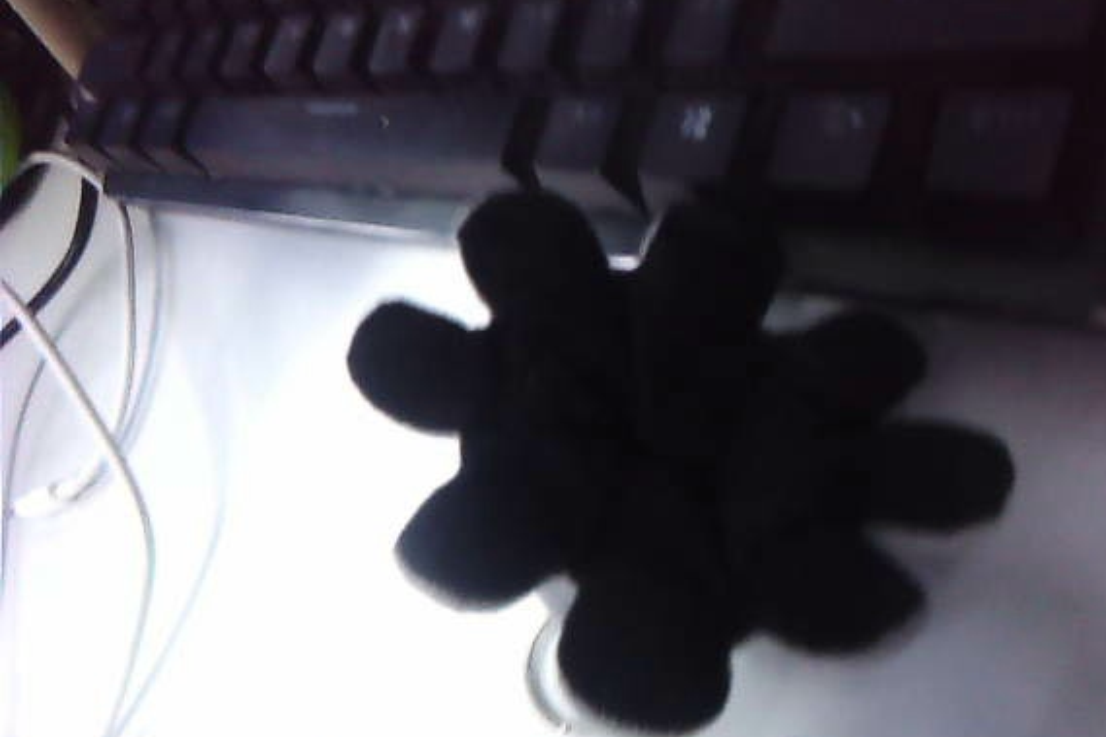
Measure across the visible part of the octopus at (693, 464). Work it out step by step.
Real size ≈ 7.4 cm
Endpoints: (488, 308), (904, 625)
Size in the image = √((904 − 488)² + (625 − 308)²) = 523 px
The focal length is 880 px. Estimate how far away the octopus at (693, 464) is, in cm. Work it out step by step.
Distance from the camera = focal length × real size / size in the image = 880 × 7.4 / 523 = 12.5 cm
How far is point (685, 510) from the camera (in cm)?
12.2
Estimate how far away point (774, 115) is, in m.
0.135
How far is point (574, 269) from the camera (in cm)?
13.2
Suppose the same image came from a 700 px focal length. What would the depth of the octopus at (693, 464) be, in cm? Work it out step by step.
Distance from the camera = focal length × real size / size in the image = 700 × 7.4 / 523 = 9.9 cm
